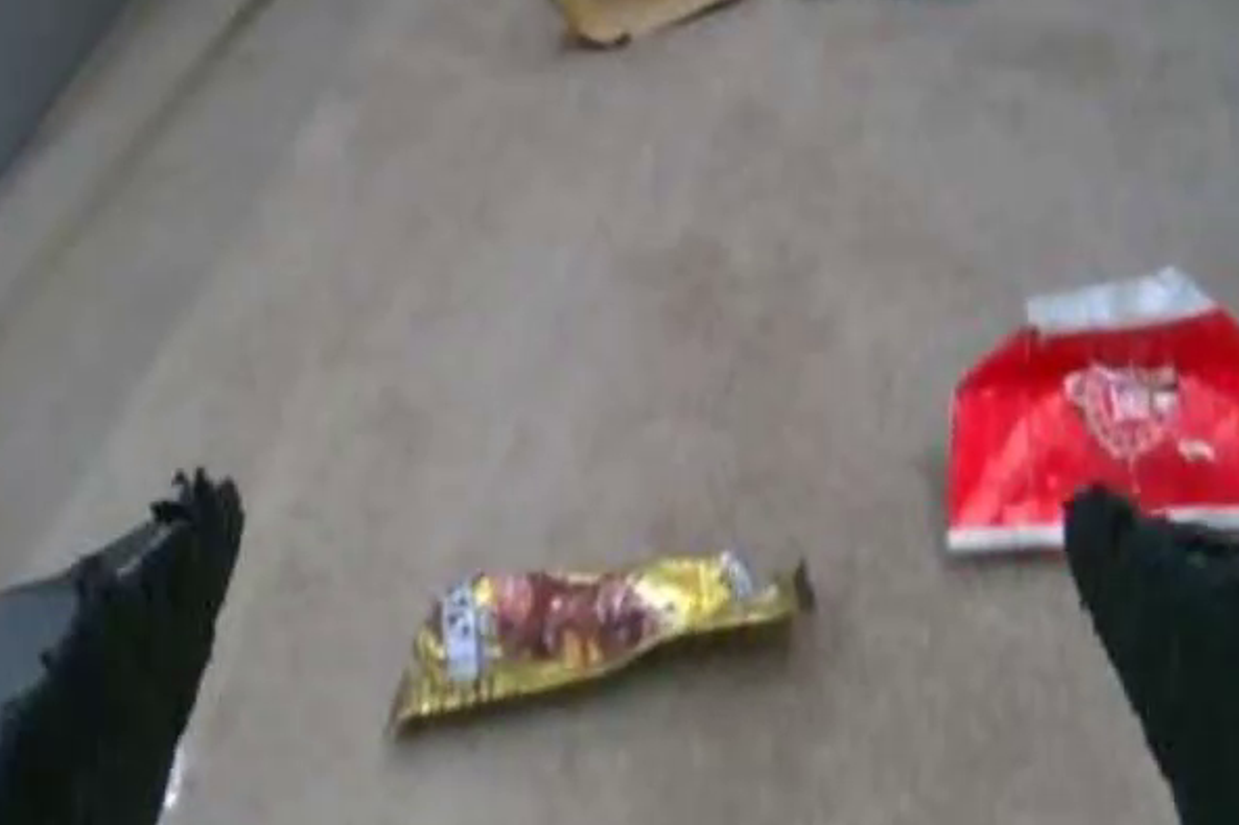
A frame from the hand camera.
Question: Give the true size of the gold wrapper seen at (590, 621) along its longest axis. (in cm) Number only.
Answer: 19.7

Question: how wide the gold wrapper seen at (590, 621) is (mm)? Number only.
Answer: 50

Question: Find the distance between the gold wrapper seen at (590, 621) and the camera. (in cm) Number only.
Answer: 49.2

